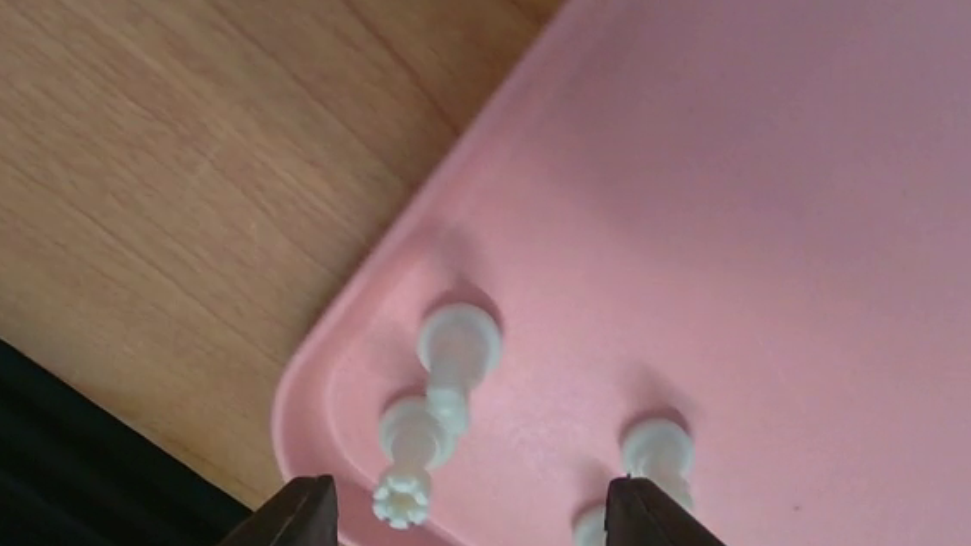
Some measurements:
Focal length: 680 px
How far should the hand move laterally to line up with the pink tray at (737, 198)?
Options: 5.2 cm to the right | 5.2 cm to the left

5.2 cm to the right

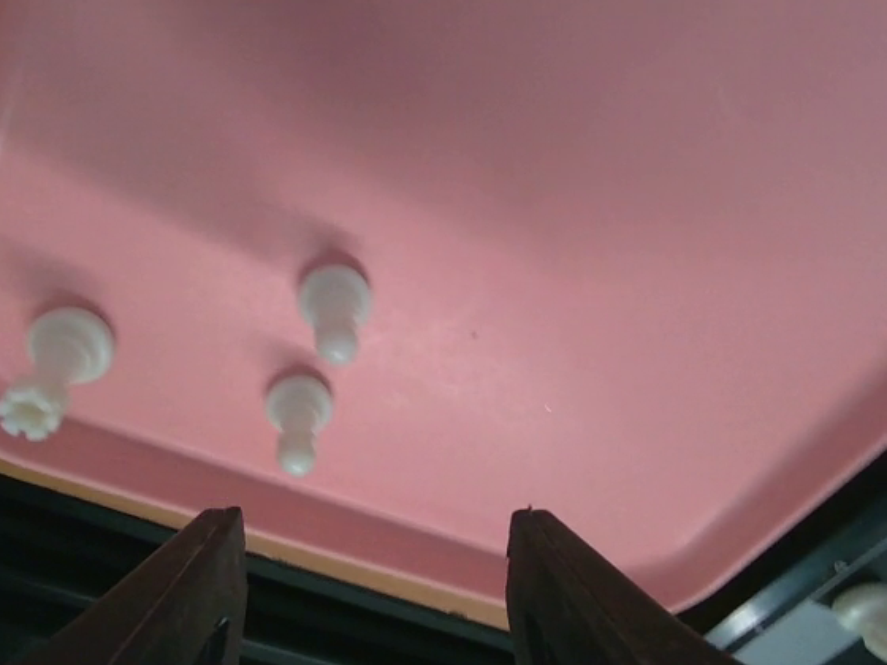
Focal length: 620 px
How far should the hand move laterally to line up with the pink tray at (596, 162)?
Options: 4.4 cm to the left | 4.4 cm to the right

4.4 cm to the right

